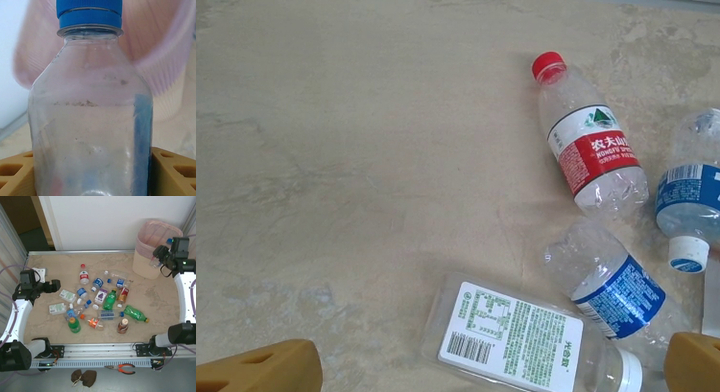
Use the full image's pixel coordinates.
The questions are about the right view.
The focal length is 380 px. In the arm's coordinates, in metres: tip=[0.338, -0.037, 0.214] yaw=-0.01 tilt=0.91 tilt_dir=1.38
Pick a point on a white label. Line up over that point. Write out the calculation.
White label: pixel (515, 339)
Going straight down, the gripper lands at: (424, 376)
Error right in the picture ≈ 0.056 m
Error up in the picture ≈ 0.024 m
Picture right, in the arm's axes = (cos(yaw), sin(yaw)) = (cos(-0.01), sin(-0.01)) = (1.000, -0.010)
Picture up, in the arm's axes = (-sin(yaw), cos(yaw)) = (0.010, 1.000)
Move = error right × picture right + error up × picture up = 0.056 × (1.000, -0.010) + 0.024 × (0.010, 1.000) = (0.056, 0.023) m
New position = tip + move = (0.338, -0.037) + (0.056, 0.023) = (0.394, -0.014) m
Length of the move = √(0.056² + 0.023²) = 0.061 m
Lined up before the move (within 0.02 m)? 0.061 ≥ 0.02, so no
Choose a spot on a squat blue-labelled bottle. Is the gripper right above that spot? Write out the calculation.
Squat blue-labelled bottle: pixel (696, 195)
Going straight down, the gripper lands at: (424, 376)
Error right in the picture ≈ 0.215 m
Error up in the picture ≈ 0.144 m
Picture right, in the arm's axes = (cos(yaw), sin(yaw)) = (cos(-0.01), sin(-0.01)) = (1.000, -0.010)
Picture up, in the arm's axes = (-sin(yaw), cos(yaw)) = (0.010, 1.000)
Move = error right × picture right + error up × picture up = 0.215 × (1.000, -0.010) + 0.144 × (0.010, 1.000) = (0.216, 0.142) m
New position = tip + move = (0.338, -0.037) + (0.216, 0.142) = (0.554, 0.105) m
Length of the move = √(0.216² + 0.142²) = 0.258 m
Lined up (within 0.02 m)? 0.258 ≥ 0.02, so no
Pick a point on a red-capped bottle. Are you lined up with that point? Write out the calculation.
Red-capped bottle: pixel (590, 152)
Going straight down, the gripper lands at: (424, 376)
Error right in the picture ≈ 0.117 m
Error up in the picture ≈ 0.170 m
Picture right, in the arm's axes = (cos(yaw), sin(yaw)) = (cos(-0.01), sin(-0.01)) = (1.000, -0.010)
Picture up, in the arm's axes = (-sin(yaw), cos(yaw)) = (0.010, 1.000)
Move = error right × picture right + error up × picture up = 0.117 × (1.000, -0.010) + 0.170 × (0.010, 1.000) = (0.119, 0.169) m
New position = tip + move = (0.338, -0.037) + (0.119, 0.169) = (0.457, 0.132) m
Length of the move = √(0.119² + 0.169²) = 0.207 m
Lined up (within 0.02 m)? 0.207 ≥ 0.02, so no
